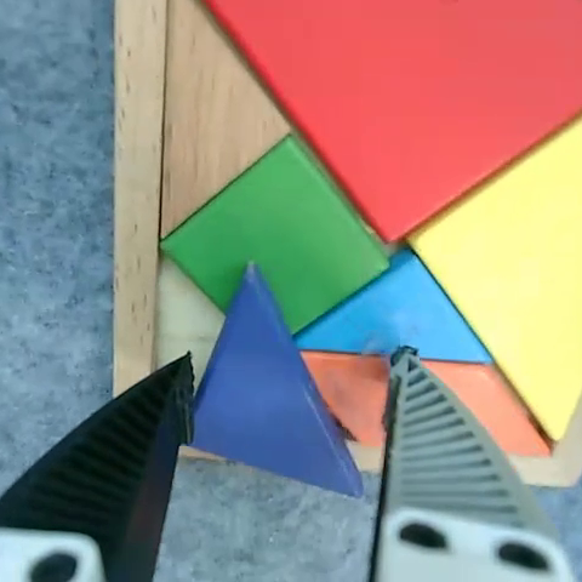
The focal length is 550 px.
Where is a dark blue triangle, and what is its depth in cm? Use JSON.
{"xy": [262, 406], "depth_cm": 11.7}
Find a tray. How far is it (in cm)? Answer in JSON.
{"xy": [138, 182], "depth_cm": 11.0}
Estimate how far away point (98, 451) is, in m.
0.095
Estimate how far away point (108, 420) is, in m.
0.102
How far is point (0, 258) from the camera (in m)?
0.127
